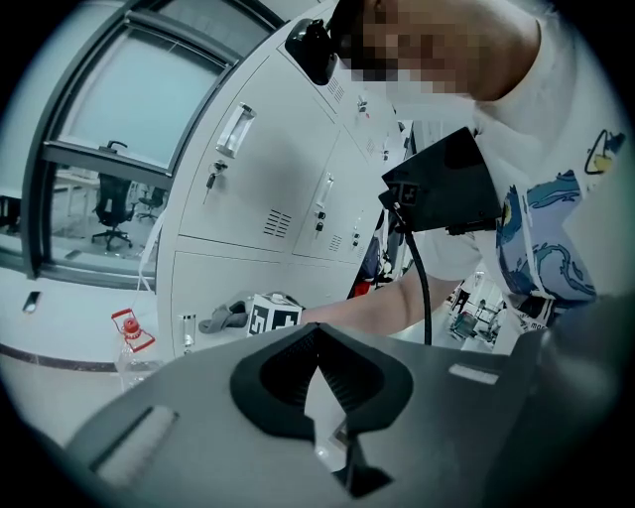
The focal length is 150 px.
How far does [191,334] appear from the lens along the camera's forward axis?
10.81 inches

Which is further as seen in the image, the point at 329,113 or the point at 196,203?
the point at 329,113

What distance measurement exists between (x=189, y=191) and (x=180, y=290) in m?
0.190

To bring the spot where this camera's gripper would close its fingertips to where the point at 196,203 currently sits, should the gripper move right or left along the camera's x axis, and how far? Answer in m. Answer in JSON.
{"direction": "left", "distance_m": 0.215}

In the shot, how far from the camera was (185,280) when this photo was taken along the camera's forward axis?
9.30 inches

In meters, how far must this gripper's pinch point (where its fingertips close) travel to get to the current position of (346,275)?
0.686

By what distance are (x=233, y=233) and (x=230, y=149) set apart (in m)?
0.163

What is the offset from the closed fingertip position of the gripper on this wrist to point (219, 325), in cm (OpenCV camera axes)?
(-21.1, 10.1, 15.4)

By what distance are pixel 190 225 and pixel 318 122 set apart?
1.285ft

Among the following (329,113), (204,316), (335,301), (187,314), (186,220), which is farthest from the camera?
(335,301)

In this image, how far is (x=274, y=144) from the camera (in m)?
0.271

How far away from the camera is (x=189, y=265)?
0.772 feet

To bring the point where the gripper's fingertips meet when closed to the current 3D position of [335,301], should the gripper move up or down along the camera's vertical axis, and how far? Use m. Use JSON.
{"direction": "down", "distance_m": 0.213}

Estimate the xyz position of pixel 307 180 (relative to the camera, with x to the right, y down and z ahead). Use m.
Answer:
(-0.025, -0.192, 0.372)

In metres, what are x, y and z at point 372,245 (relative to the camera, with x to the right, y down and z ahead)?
(0.479, -0.061, 1.233)

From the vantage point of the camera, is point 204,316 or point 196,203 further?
point 204,316

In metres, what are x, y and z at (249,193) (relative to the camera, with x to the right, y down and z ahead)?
(-0.136, -0.119, 0.278)

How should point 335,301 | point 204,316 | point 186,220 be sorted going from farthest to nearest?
point 335,301, point 204,316, point 186,220

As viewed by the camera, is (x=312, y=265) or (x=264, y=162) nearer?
(x=264, y=162)

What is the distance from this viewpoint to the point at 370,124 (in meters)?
0.483

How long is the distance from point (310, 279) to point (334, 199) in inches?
11.55

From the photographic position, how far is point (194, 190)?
20.1 centimetres

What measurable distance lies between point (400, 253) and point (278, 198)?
1666 millimetres

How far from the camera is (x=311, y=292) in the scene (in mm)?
577

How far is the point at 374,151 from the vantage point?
567mm

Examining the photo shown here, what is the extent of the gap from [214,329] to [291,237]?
28.8cm

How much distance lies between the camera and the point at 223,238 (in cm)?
27.1
